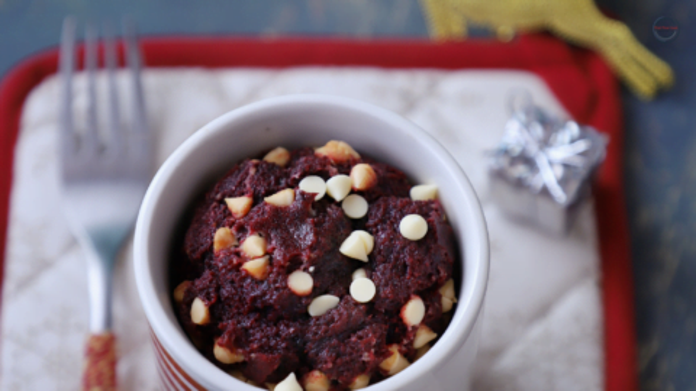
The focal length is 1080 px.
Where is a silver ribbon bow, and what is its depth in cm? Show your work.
Location: (547, 151)
Edge pixels: (505, 131), (592, 171)
Apparent size = √((592 - 505)² + (171 - 131)²) = 96 px
Actual size ≈ 2.7 cm
Distance = focal length · actual size / apparent size = 1080 · 2.7 / 96 = 30.4 cm
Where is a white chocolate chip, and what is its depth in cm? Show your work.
Location: (337, 151)
Edge pixels: (315, 149), (358, 155)
Apparent size = √((358 - 315)² + (155 - 149)²) = 43 px
Actual size ≈ 1.0 cm
Distance = focal length · actual size / apparent size = 1080 · 1.0 / 43 = 25.1 cm
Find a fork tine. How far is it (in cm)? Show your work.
Location: (67, 84)
Edge pixels: (67, 154), (68, 16)
Apparent size = √((68 - 67)² + (154 - 16)²) = 138 px
Actual size ≈ 4.0 cm
Distance = focal length · actual size / apparent size = 1080 · 4.0 / 138 = 31.3 cm
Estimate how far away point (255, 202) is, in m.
0.24
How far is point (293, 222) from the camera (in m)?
0.24
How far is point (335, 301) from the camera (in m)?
0.23
